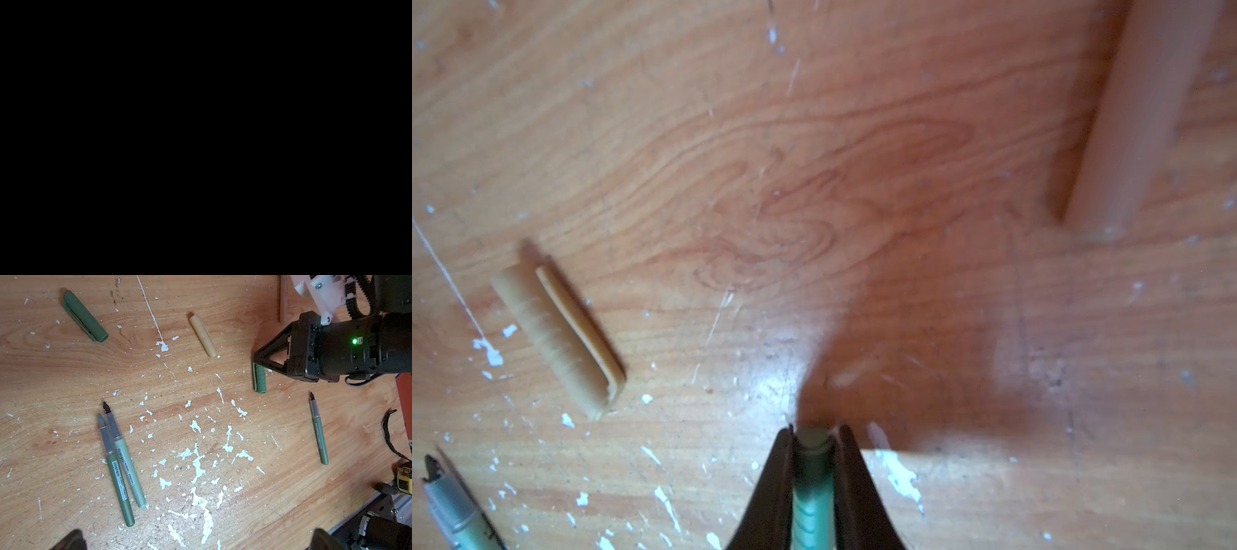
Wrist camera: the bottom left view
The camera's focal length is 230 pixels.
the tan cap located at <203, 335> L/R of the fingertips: Right
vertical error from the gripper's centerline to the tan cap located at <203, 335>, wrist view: Up: 4cm
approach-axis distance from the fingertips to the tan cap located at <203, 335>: 26cm
